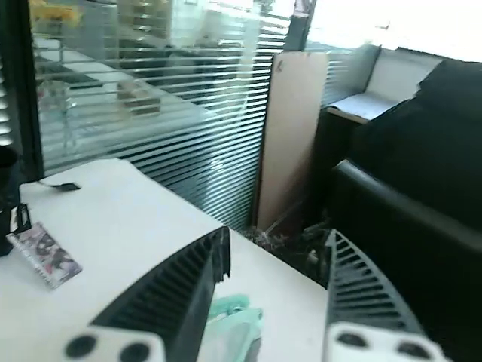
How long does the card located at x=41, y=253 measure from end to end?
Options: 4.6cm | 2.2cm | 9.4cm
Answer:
9.4cm
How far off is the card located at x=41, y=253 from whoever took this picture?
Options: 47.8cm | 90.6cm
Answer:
47.8cm
